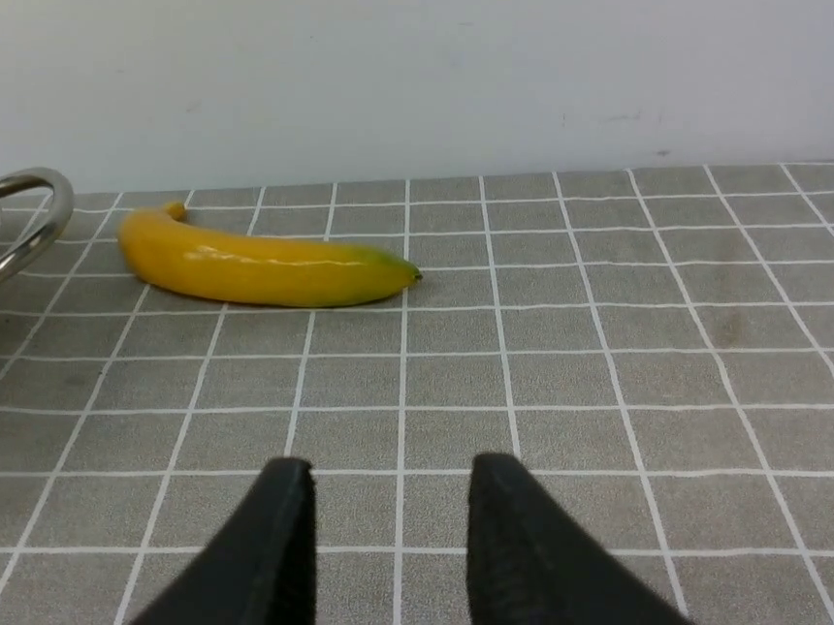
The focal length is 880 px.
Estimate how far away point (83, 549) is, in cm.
32.6
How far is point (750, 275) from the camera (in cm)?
46.3
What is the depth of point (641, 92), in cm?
55.4
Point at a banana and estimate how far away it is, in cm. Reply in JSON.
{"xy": [213, 265], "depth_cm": 45.6}
